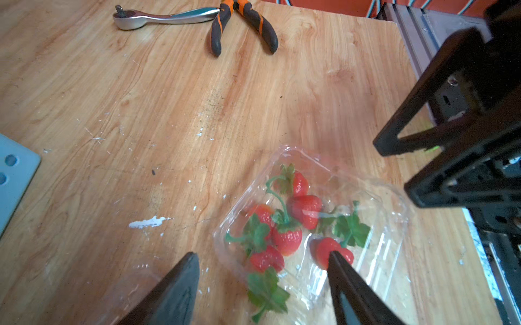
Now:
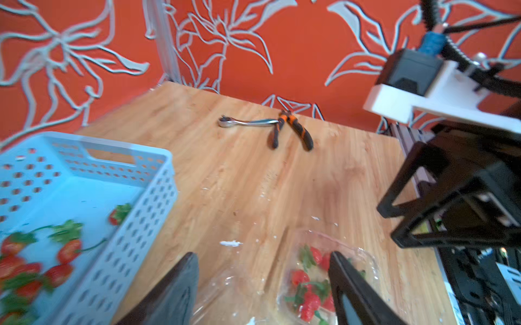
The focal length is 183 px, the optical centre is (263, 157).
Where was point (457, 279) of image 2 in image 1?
[479, 202]
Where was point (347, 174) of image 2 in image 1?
[330, 82]
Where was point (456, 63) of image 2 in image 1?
moved
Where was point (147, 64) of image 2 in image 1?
out of view
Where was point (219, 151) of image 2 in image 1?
[122, 71]
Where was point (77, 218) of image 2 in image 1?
out of view
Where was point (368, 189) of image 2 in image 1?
[359, 100]
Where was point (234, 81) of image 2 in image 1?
out of view
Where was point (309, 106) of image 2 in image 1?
out of view
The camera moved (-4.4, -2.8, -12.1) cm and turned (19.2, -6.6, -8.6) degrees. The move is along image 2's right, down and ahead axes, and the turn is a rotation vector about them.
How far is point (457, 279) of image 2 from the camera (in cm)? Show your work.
In image 1: (479, 202)
Lens distortion: small, but non-square pixels can throw off triangulation
Estimated depth ~ 24.8 cm
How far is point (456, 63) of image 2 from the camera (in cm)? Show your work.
In image 1: it moved, so can't triangulate
Estimated depth ~ 13.2 cm
